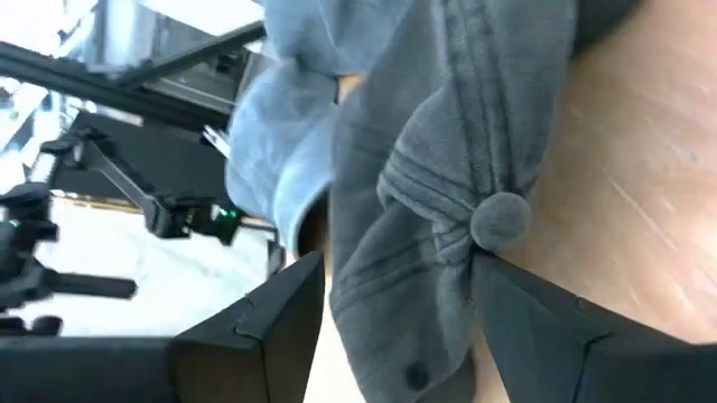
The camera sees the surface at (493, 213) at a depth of 0.10m.
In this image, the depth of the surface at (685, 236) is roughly 0.10m.
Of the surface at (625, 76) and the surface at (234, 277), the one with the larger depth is the surface at (234, 277).
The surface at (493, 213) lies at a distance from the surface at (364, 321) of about 0.05m.
